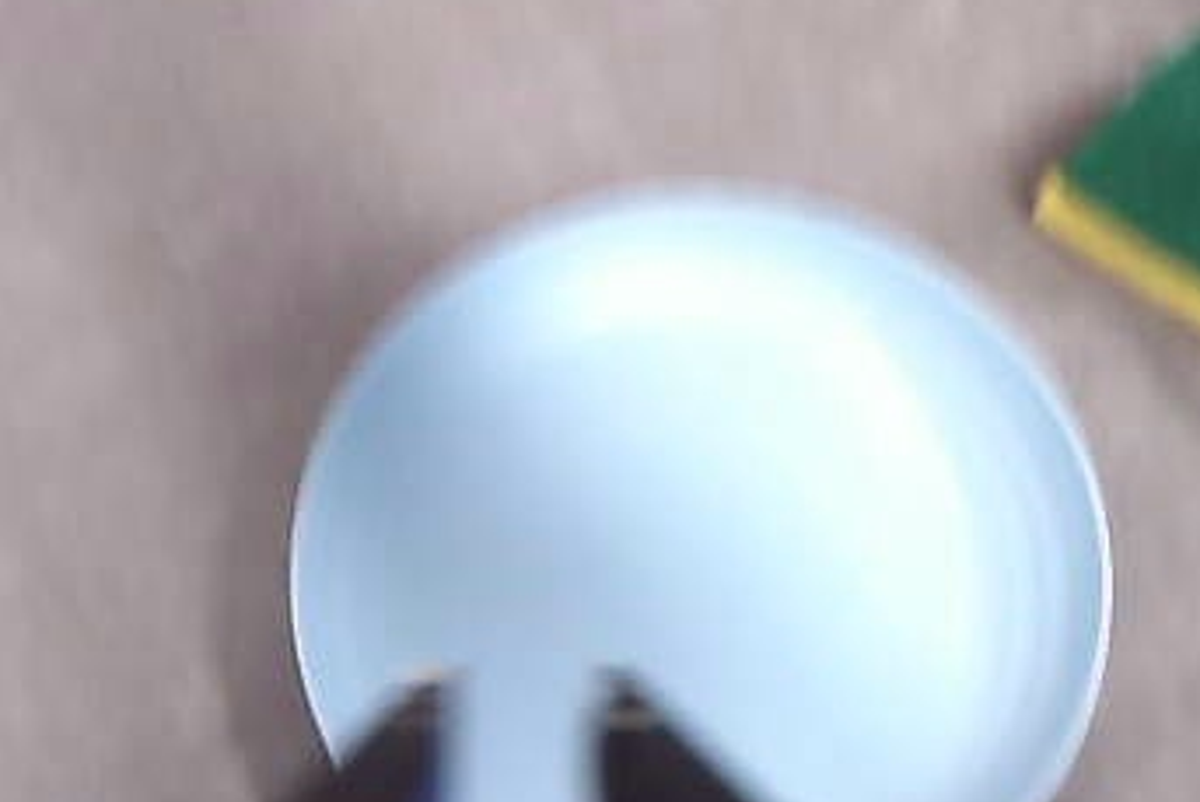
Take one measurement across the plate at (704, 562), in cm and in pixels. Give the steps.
True size ~ 20.3 cm
Edge pixels: (290, 607), (1105, 530)
Size in pixels = sqrt((1105 - 290)**2 + (607 - 530)**2) = 819 px
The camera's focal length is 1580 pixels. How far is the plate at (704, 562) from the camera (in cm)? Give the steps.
Distance = focal length * true size / size in pixels = 1580 * 20.3 / 819 = 39.2 cm
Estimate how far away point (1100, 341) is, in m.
0.436
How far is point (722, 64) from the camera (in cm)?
49.5
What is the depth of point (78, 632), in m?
0.432
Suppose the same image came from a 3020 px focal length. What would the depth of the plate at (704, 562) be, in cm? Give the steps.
Distance = focal length * true size / size in pixels = 3020 * 20.3 / 819 = 74.9 cm
